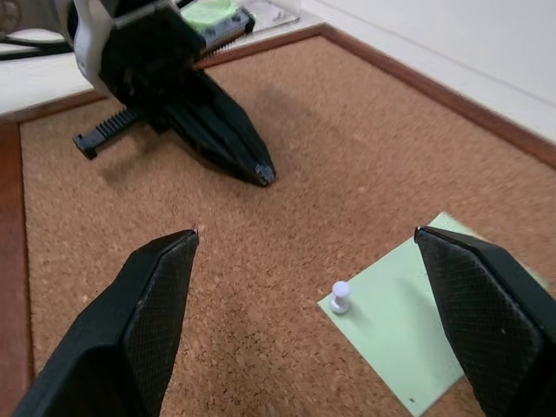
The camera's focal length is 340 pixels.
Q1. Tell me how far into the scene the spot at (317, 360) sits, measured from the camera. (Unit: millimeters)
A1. 124 mm

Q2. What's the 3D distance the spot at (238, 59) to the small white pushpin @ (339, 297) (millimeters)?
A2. 240 mm

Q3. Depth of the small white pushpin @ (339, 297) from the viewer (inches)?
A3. 5 in

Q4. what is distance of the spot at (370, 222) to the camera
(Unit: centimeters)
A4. 17 cm

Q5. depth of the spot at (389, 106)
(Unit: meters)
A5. 0.23 m

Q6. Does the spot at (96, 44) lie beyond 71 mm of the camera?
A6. yes

